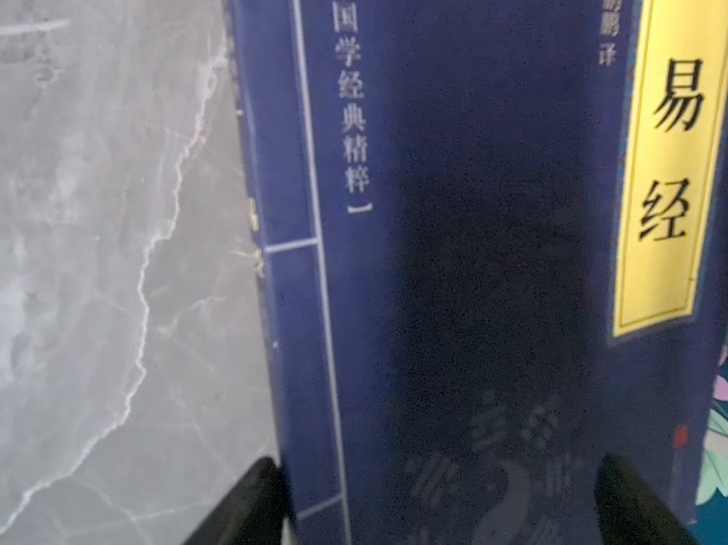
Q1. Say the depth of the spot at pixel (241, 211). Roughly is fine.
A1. ~15 centimeters

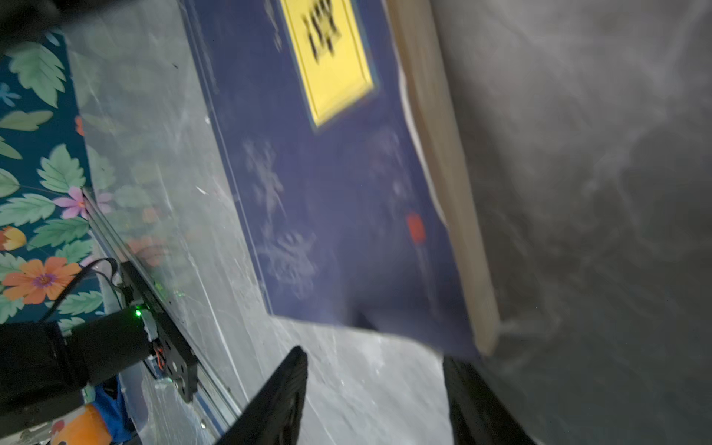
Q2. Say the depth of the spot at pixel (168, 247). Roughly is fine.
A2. ~25 centimeters

